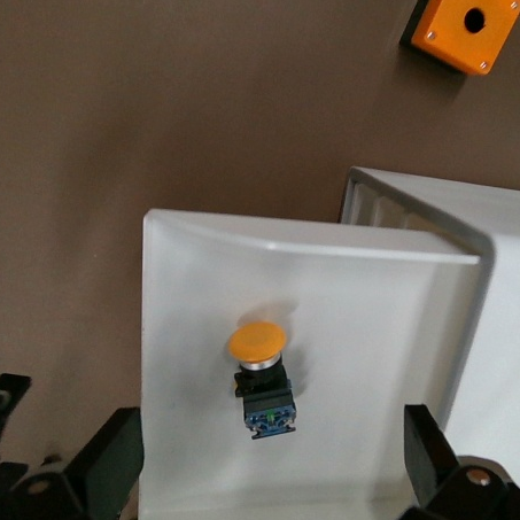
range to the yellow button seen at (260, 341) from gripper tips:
0.132 m
